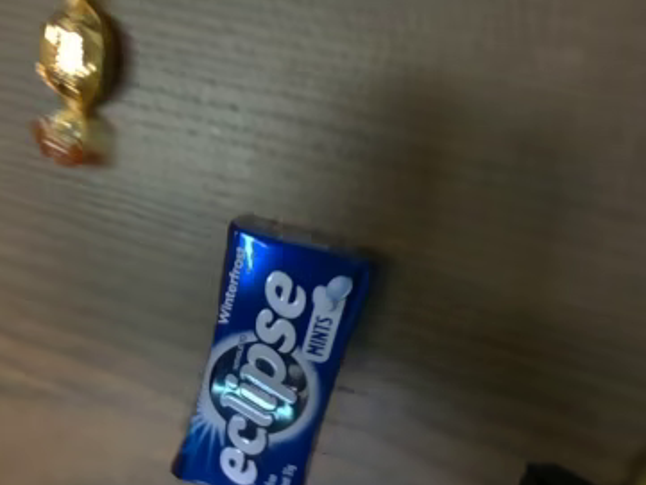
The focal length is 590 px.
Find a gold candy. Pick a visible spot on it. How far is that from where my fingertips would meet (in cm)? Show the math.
Where the fingertips would meet: pixel (252, 465), depth ≈ 9.9 cm
Gold candy: pixel (74, 61), depth ≈ 15.2 cm
Ahead = object depth - fingertip depth = 15.2 - 9.9 = 5.3 cm
Right of the fingertips ≈ -4.6 cm
Down from the fingertips ≈ -8.9 cm
Total distance = √(ahead² + right² + down²) = √(5.3² + (-4.6)² + (-8.9)²) = 11.3 cm
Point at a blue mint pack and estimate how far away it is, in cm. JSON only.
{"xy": [272, 392], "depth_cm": 15.1}
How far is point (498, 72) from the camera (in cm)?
14.8
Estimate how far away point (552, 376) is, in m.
0.162
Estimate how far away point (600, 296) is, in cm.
15.5
